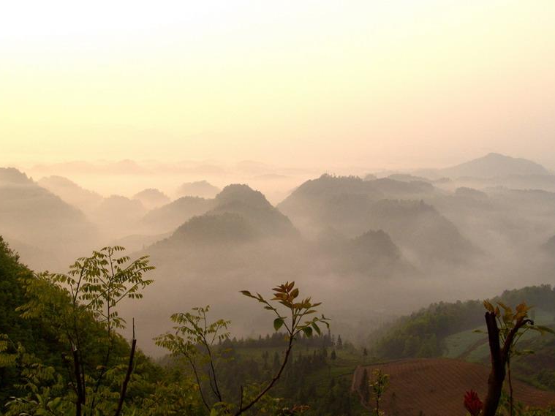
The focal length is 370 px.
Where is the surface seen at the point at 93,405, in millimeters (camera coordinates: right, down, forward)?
(-4412, 4720, 8665)

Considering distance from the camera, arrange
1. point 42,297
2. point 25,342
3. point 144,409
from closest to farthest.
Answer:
point 42,297 < point 144,409 < point 25,342

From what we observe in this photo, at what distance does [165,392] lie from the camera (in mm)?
14585

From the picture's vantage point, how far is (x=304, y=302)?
20.9 feet

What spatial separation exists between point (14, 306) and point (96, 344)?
6735mm

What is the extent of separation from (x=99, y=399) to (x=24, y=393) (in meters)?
16.2

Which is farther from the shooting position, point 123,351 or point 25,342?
point 123,351

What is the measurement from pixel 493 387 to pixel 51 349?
32878 mm

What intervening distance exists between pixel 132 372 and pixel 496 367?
45.9 ft

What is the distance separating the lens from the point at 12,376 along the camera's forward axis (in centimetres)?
2235

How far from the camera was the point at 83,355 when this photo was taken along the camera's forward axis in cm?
2421

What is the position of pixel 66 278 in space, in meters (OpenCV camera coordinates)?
(-6.53, 2.20, 11.21)

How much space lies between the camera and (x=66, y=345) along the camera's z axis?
1137 inches

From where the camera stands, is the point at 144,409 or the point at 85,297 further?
the point at 144,409

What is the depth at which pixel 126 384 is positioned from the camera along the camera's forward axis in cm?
554

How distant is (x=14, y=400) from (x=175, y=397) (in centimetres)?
926

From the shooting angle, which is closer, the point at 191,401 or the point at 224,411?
the point at 224,411

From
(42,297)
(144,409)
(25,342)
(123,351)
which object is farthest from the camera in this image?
(123,351)

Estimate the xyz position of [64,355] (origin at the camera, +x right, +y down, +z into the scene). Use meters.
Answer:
(-5.11, 3.54, 8.69)

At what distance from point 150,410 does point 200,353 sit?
3373 mm

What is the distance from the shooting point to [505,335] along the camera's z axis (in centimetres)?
713

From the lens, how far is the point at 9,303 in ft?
89.3

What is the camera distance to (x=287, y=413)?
8.33 metres
